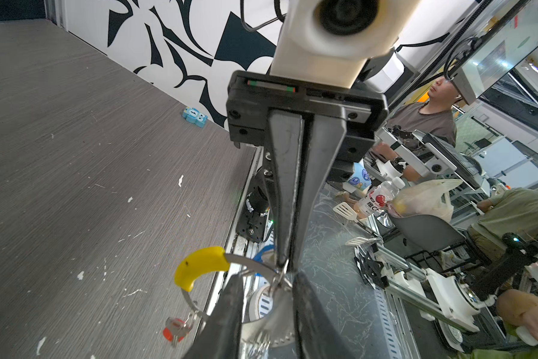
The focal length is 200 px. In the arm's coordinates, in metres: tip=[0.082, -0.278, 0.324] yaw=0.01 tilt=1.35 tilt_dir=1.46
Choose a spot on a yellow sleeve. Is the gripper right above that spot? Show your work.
Yellow sleeve: at (200, 266)
Going straight down, the gripper lands: below the image
Offset right in the image ≈ -0.026 m
Offset up in the image ≈ 0.014 m
Image right, in the arm's axes = (cos(yaw), sin(yaw)) = (cos(0.01), sin(0.01)) = (1.000, 0.010)
Image up, in the arm's axes = (-sin(yaw), cos(yaw)) = (-0.010, 1.000)
Move = offset right × image right + offset up × image up = -0.026 × (1.000, 0.010) + 0.014 × (-0.010, 1.000) = (-0.026, 0.014) m
New position = tip + move = (0.082, -0.278) + (-0.026, 0.014) = (0.056, -0.264) m
Length of the move = √((-0.026)² + 0.014²) = 0.030 m
Lined up (within 0.02 m)? 0.030 ≥ 0.02, so no
